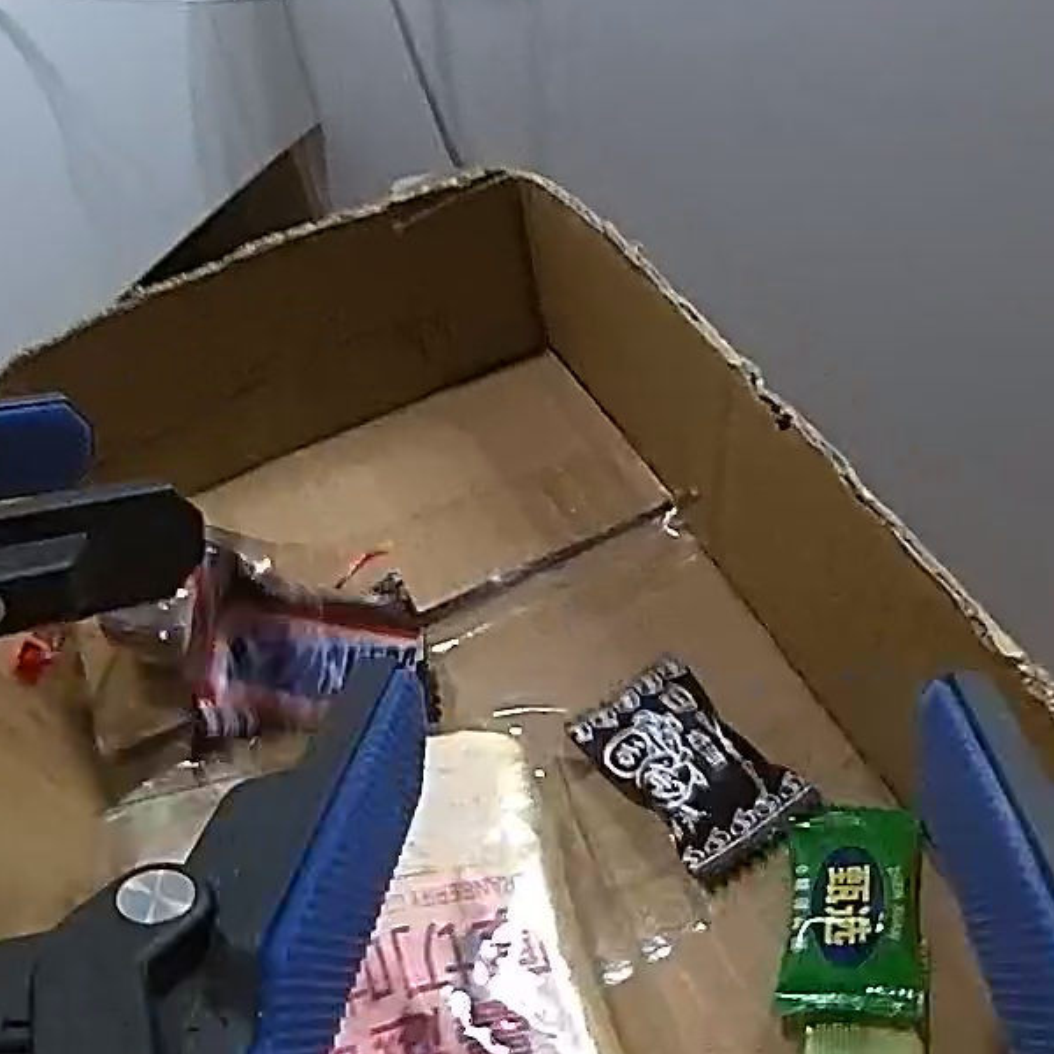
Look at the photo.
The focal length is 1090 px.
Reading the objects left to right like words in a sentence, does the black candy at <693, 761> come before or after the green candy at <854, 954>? before
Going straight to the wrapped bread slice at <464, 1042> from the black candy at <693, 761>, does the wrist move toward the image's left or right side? left
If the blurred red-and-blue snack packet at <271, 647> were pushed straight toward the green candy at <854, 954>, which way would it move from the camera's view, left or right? right
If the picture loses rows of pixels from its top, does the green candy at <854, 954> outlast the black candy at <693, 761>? yes
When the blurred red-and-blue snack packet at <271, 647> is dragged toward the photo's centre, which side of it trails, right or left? left
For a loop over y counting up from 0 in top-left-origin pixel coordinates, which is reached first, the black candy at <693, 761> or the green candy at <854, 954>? the black candy
